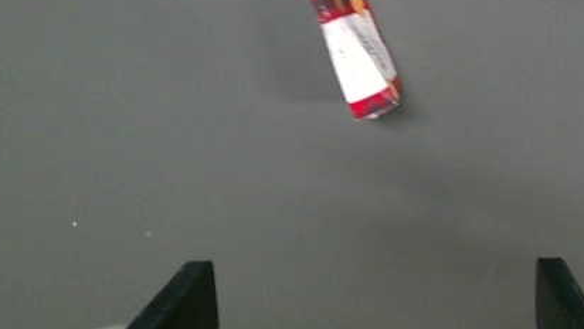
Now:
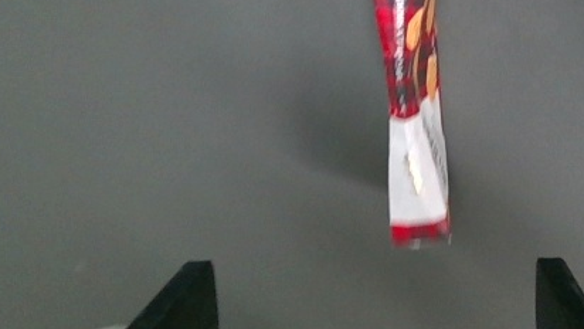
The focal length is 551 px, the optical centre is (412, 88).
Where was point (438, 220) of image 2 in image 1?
[382, 89]
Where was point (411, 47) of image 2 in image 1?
out of view
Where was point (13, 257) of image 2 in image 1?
[97, 240]
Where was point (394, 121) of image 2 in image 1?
[324, 26]
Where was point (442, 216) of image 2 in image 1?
[385, 86]
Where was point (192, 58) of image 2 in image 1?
[181, 46]
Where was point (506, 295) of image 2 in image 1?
[476, 157]
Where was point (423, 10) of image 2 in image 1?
out of view
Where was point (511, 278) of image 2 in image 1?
[475, 142]
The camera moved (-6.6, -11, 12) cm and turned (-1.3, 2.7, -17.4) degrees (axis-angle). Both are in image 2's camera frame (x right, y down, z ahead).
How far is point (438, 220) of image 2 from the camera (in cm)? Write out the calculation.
Match in image 1: (382, 89)
Lens distortion: small
Without the rotation = (382, 89) rotated by (1.3, -2.7, 17.4) degrees = (359, 64)
Parallax in y = 64 - 220 = -156 px
Pixels from centre = 64 - 88 = -24 px
Depth = (focal length * move down - pixels from centre * move ahead) / parallax = (551 * (-11) - (-24) * 12) / (-156) = (-6061 - (-288)) / (-156) = -5773 / (-156) = 37.0 cm
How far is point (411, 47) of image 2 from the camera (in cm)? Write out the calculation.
Match in image 1: out of view, so can't triangulate
Estimated depth: about 35.1 cm
